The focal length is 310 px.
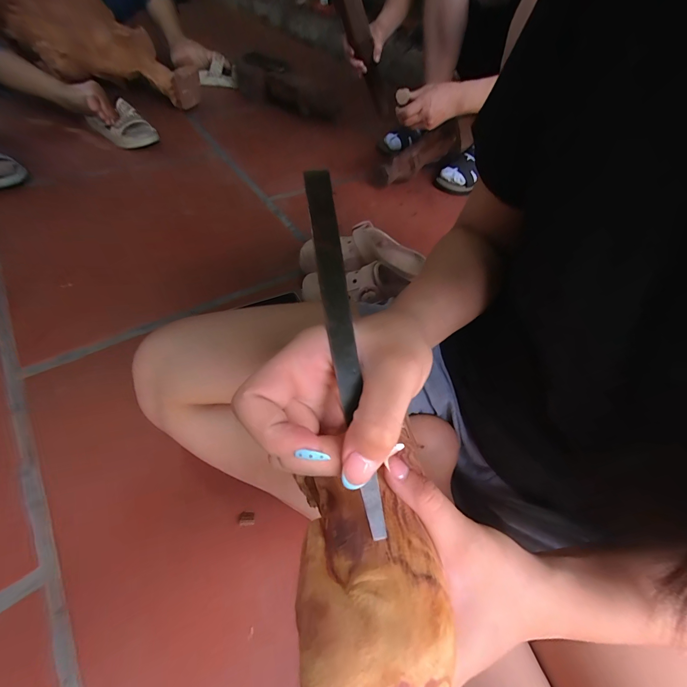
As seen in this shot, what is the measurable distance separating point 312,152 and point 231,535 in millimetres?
1163

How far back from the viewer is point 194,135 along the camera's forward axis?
2.932 feet

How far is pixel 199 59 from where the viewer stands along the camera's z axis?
3.716ft

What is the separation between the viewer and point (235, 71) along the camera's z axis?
1.146 metres

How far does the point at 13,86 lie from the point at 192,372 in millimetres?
1127

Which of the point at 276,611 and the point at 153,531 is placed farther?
the point at 153,531

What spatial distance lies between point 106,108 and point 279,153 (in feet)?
1.552

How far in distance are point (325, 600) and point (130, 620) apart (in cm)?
32.2

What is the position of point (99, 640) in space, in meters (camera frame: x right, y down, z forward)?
(-0.229, 0.279, 0.291)

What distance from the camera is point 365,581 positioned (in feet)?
0.396

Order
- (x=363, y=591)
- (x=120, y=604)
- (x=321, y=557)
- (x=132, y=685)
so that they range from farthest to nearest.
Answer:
(x=120, y=604) > (x=132, y=685) > (x=321, y=557) > (x=363, y=591)

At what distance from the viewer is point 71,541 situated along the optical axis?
32.6 centimetres

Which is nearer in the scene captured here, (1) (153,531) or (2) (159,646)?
(2) (159,646)

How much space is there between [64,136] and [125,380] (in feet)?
2.812

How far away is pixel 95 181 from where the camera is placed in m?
0.710

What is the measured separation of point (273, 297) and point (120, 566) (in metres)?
0.407

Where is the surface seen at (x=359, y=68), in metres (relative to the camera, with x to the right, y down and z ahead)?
(0.042, -0.719, 0.812)

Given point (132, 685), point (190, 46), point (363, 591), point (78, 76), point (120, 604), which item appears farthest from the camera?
point (190, 46)

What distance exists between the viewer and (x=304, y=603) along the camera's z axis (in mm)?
120

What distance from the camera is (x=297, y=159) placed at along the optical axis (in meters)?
1.044

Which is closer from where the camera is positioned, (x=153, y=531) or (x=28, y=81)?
(x=153, y=531)

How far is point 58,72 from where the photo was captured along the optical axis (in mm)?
909

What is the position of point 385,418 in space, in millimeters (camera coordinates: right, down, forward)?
(17, 31, 129)
